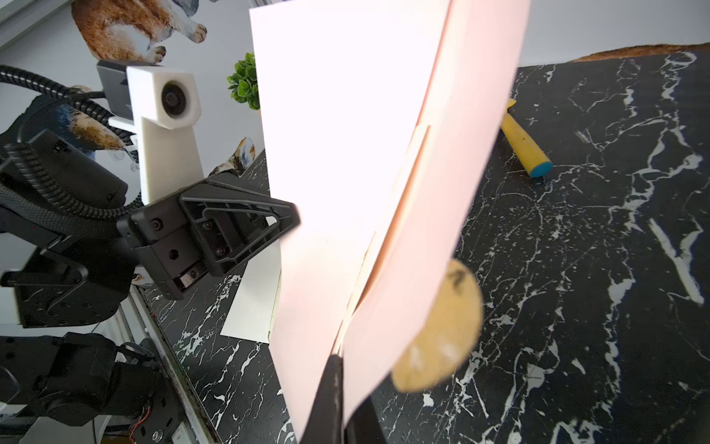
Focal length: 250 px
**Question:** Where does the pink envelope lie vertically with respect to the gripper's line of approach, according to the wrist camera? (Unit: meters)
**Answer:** Up by 0.102 m.

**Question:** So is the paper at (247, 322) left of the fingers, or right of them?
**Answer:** Left.

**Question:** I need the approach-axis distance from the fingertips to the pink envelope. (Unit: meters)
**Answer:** About 0.082 m.

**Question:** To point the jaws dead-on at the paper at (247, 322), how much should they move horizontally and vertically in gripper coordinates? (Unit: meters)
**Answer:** Left by 0.157 m, down by 0.220 m.

